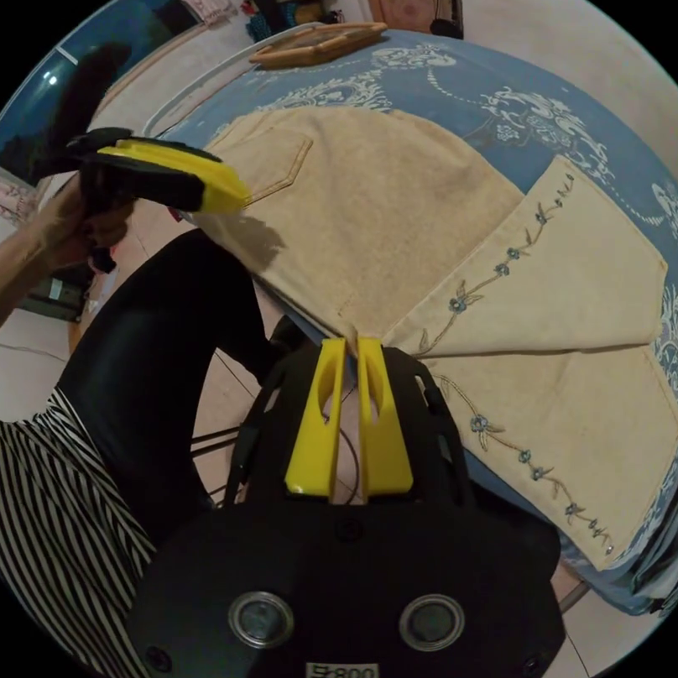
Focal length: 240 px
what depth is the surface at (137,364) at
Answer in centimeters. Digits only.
21.8

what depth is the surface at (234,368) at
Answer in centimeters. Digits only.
96.7

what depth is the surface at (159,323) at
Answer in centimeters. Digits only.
25.3

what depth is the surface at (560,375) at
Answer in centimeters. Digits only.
16.2

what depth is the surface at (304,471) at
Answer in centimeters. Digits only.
6.2

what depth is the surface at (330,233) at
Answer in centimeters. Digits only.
24.3

